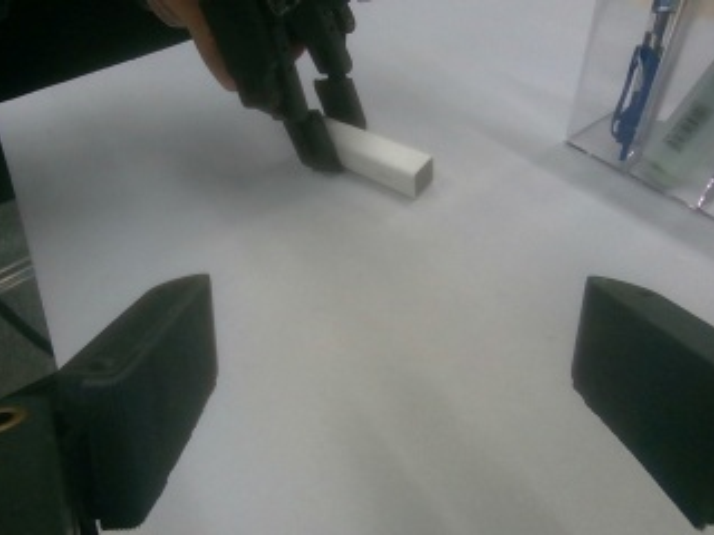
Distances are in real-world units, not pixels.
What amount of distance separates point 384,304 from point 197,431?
97 millimetres

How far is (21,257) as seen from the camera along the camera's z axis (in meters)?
1.287

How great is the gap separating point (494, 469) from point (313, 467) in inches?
2.59

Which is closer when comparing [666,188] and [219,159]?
[666,188]

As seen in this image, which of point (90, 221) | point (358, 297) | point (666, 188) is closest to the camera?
point (358, 297)

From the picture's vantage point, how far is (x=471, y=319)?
217 millimetres

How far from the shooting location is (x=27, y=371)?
1055 millimetres

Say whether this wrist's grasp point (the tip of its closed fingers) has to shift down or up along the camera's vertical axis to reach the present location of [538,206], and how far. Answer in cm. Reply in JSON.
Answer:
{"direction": "up", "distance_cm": 3.9}

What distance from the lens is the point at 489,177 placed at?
0.281m

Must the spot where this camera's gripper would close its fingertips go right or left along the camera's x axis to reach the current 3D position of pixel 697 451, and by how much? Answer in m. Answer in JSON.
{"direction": "right", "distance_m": 0.042}

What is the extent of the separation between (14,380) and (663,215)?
1.238 meters

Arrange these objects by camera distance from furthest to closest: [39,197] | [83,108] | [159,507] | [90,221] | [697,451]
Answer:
[83,108]
[39,197]
[90,221]
[159,507]
[697,451]

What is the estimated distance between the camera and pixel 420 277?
23.6 cm

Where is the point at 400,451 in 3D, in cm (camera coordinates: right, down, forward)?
(1.6, 6.9, 18.1)

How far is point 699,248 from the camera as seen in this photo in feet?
0.757

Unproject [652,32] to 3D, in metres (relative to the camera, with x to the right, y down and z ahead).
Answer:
(0.133, -0.106, 0.220)

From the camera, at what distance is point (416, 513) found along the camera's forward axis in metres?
0.166

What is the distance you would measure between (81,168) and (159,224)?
9.8 cm

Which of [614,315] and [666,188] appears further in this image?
[666,188]

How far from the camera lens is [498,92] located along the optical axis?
34.1 centimetres

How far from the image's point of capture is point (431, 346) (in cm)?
21.0

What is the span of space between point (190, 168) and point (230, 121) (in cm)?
5.6

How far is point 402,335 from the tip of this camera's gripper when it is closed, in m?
0.106

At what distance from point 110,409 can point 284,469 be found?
13.3 cm

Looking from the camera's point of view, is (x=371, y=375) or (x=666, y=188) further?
(x=666, y=188)

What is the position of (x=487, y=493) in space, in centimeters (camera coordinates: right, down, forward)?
(4.5, 7.9, 16.8)

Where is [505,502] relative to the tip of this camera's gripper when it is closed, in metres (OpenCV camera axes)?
(0.044, 0.074, 0.053)
